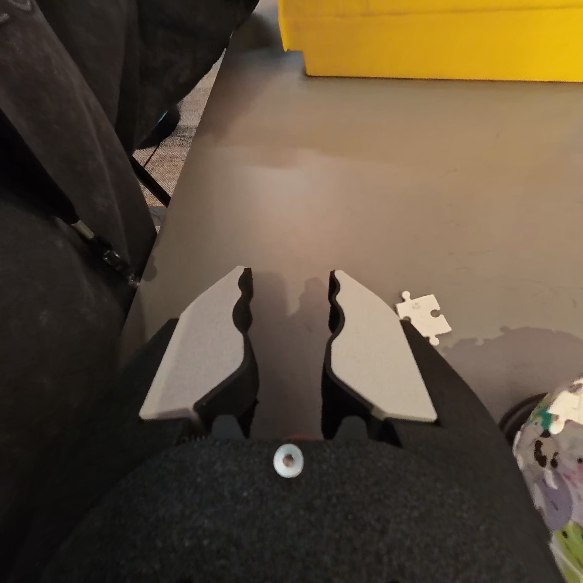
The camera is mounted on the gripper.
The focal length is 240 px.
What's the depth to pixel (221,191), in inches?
Approx. 9.5 inches
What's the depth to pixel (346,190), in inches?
Approx. 8.5 inches
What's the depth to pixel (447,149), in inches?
Approx. 8.3 inches
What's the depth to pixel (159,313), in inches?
Approx. 8.2 inches
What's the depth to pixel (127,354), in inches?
Approx. 7.9 inches
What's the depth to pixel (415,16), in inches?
Approx. 7.8 inches
